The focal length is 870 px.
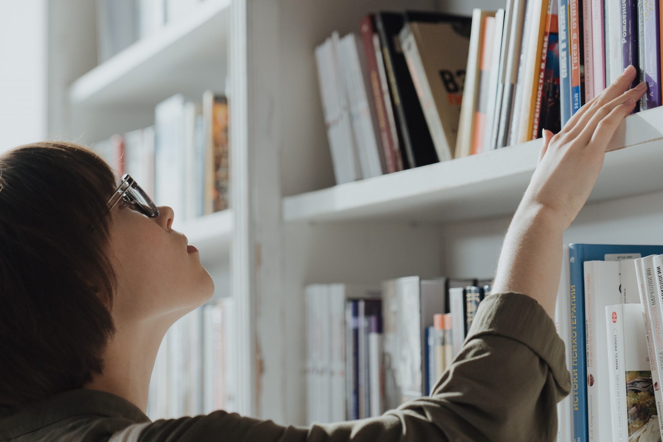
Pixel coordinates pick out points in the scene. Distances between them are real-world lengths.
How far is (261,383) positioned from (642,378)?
0.69 meters

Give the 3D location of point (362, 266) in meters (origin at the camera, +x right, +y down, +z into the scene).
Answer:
(0.05, 0.08, 1.50)

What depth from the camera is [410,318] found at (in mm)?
1261

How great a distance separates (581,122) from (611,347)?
0.78 feet

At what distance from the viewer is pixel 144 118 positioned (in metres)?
2.34

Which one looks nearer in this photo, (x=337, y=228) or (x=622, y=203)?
(x=622, y=203)

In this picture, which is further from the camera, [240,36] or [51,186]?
[240,36]

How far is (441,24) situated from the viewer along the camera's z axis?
131 cm

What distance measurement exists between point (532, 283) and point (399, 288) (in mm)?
502

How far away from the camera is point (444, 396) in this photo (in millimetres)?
744

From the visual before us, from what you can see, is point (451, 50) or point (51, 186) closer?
point (51, 186)

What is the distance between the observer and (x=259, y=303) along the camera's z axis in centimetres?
142

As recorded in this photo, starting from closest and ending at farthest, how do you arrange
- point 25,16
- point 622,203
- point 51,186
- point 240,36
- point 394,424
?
point 394,424 → point 51,186 → point 622,203 → point 240,36 → point 25,16

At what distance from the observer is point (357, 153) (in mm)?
1392

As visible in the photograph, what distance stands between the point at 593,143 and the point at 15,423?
0.63m

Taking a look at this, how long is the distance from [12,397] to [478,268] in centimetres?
84

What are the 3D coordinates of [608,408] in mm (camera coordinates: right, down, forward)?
(300, 203, 928)

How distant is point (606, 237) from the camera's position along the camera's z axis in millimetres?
1237

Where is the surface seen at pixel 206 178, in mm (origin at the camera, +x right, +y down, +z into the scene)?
(-260, -89, 1811)

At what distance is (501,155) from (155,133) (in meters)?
1.16

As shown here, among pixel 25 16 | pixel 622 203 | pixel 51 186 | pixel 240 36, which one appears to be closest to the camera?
pixel 51 186

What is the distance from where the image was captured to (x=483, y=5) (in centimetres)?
147

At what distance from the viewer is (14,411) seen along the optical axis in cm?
85
